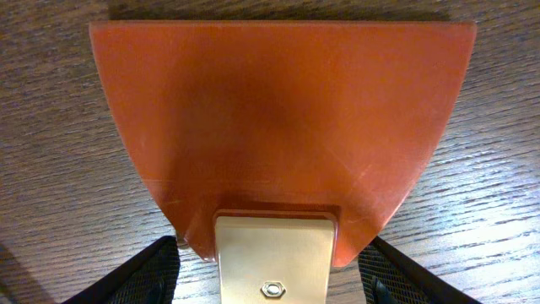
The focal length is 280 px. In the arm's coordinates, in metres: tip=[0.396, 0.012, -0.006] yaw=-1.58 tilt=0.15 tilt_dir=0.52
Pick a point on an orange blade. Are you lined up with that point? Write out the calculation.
Orange blade: at (282, 116)
Where the gripper would land: (268, 249)
Gap right in the image ~ 0.005 m
Gap up in the image ~ 0.048 m
Image right, in the arm's axes = (cos(yaw), sin(yaw)) = (cos(-1.58), sin(-1.58)) = (-0.009, -1.000)
Image up, in the arm's axes = (-sin(yaw), cos(yaw)) = (1.000, -0.009)
Move = gap right * image right + gap up * image up = 0.005 * (-0.009, -1.000) + 0.048 * (1.000, -0.009) = (0.048, -0.005) m
New position = tip + move = (0.396, 0.012) + (0.048, -0.005) = (0.444, 0.007) m
Distance to move = sqrt(0.048**2 + (-0.005)**2) = 0.048 m
Lined up (within 0.02 m)? 0.048 >= 0.02, so no
